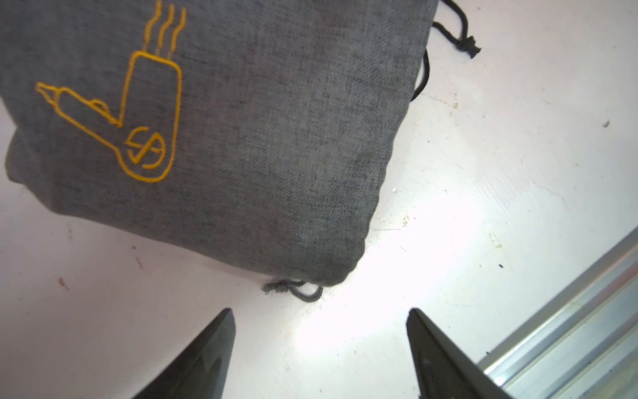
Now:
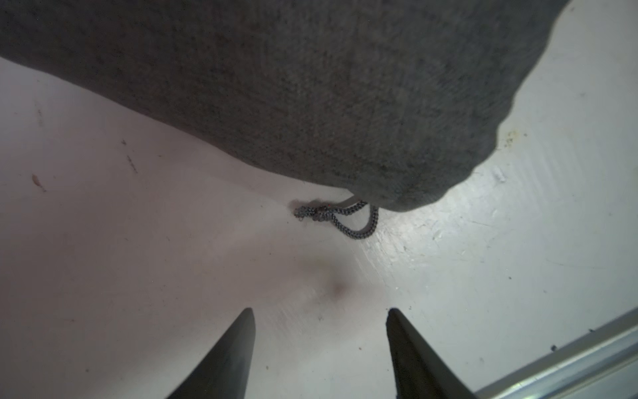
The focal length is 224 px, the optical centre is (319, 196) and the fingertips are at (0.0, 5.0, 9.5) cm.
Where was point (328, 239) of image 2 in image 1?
[289, 305]
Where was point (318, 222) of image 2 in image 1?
[280, 293]
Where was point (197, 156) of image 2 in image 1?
[190, 254]
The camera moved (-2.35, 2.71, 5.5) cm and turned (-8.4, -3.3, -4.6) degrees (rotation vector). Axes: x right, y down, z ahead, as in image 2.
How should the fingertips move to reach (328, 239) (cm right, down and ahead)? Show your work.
Same point in image 1: (289, 305)
Lens distortion: small
Without the rotation = (289, 305) rotated by (8.4, 3.3, 4.6) degrees = (297, 264)
Parallax in x = 297 - 328 = -31 px
Pixels from centre = 297 - 319 = -22 px
Depth = (focal length * move right - pixels from centre * move ahead) / parallax = (224 * (-2.35) - (-22) * 5.5) / (-31) = (-526.4 - (-121)) / (-31) = -405.4 / (-31) = 13.1 cm
Right of the camera = (x - centre x) * depth / focal length = (328 - 319) * 13.1 / 224 = 0.5 cm
Down from the camera = (y - centre y) * depth / focal length = (239 - 196) * 13.1 / 224 = 2.5 cm
From the fingertips = (right, down, depth) - fingertips = (0.5, 2.5, 13.1) - (0.0, 5.0, 9.5) = (0.5, -2.5, 3.6) cm
Between the fingers? no
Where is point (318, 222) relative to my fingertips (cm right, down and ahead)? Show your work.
Same point in image 1: (280, 293)
Lens distortion: small, but non-square pixels can throw off triangulation
Estimated depth ~ 12.4 cm
Right of the camera = (x - centre x) * depth / focal length = (318 - 319) * 12.4 / 224 = -0.1 cm
Down from the camera = (y - centre y) * depth / focal length = (222 - 196) * 12.4 / 224 = 1.4 cm
From the fingertips = (right, down, depth) - fingertips = (-0.1, 1.4, 12.4) - (0.0, 5.0, 9.5) = (-0.1, -3.6, 2.9) cm
Between the fingers? no
